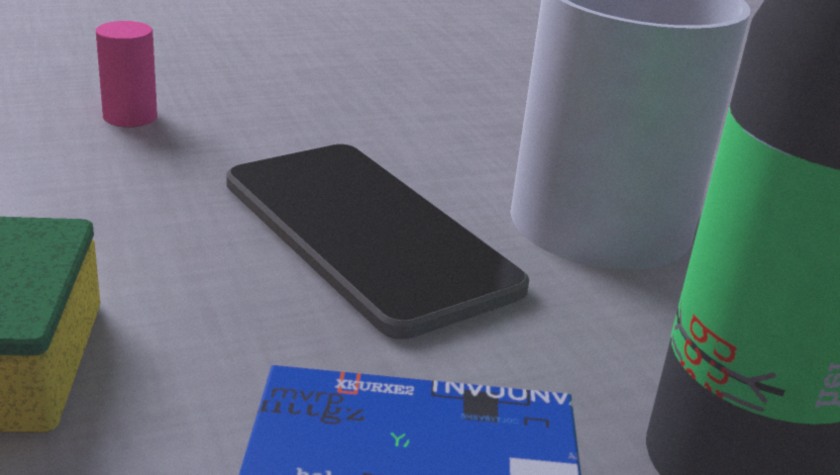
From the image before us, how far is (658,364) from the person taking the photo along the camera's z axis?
1.180ft

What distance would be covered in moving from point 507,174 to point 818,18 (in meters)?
0.257

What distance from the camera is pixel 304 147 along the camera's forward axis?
49.1cm

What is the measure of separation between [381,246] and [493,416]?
0.590 feet

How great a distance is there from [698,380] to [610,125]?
0.130 meters

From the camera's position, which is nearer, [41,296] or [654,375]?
[41,296]

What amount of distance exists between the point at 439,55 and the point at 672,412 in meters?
0.365

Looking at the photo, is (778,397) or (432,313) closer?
(778,397)

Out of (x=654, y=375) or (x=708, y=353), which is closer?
(x=708, y=353)

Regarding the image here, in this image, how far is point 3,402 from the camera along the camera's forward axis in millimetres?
295

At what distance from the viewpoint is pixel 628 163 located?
39.1 centimetres

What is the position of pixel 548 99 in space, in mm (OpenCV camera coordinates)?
(51, -55, 399)

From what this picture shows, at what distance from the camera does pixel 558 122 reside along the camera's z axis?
1.304ft

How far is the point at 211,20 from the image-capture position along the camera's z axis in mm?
643

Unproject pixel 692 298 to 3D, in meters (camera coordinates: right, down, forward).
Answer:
(0.077, 0.017, 0.285)

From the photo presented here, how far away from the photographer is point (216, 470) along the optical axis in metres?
0.296

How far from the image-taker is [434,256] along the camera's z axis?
1.298ft

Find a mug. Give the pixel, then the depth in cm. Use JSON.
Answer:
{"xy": [623, 126], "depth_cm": 38.4}
